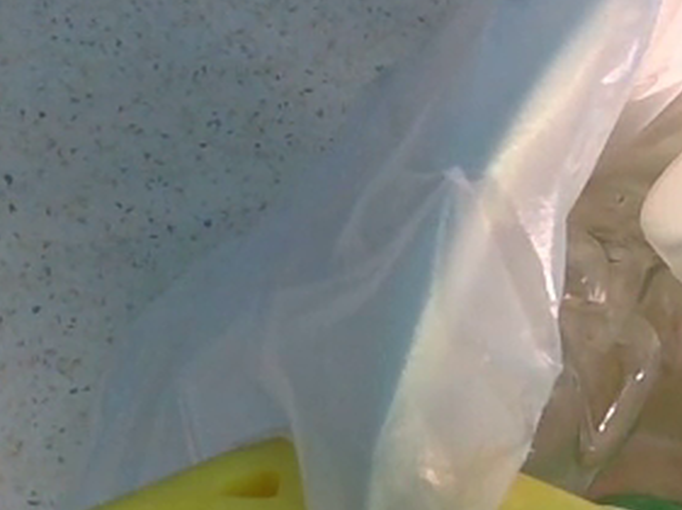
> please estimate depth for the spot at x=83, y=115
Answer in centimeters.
It's about 38.1 cm away.
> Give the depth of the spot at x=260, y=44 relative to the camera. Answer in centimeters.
Close to 41.3 cm.
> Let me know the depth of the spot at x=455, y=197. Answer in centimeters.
I'd estimate 7.9 cm.
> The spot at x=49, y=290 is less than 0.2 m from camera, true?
nope
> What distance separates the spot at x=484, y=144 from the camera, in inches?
I'd estimate 3.2 in.
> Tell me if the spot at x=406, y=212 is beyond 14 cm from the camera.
nope
